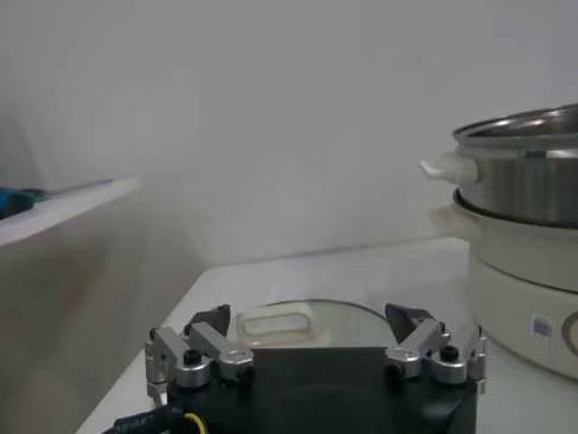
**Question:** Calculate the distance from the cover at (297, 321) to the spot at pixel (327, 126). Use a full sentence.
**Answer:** In the real scene, the cover at (297, 321) and the spot at pixel (327, 126) are separated by 396 mm, point to point.

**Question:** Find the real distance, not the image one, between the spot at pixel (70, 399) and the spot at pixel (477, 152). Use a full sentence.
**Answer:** From the spot at pixel (70, 399) to the spot at pixel (477, 152) it is 1066 mm.

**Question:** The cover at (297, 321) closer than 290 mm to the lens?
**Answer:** no

